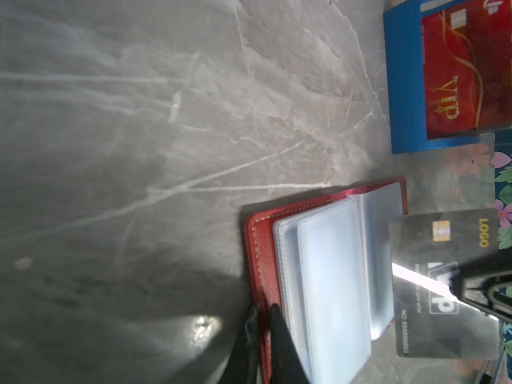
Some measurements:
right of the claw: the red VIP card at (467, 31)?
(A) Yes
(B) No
A

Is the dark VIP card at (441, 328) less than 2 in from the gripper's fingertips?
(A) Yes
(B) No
B

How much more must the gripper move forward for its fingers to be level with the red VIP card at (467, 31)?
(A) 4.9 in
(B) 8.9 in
A

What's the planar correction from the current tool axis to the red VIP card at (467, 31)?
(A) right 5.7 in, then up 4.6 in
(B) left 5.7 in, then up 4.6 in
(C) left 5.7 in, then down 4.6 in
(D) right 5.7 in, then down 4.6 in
A

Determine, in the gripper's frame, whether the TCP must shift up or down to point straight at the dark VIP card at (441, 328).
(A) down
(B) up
A

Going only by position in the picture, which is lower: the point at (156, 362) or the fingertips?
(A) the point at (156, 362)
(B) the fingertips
A

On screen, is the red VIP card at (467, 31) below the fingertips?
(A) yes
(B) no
B

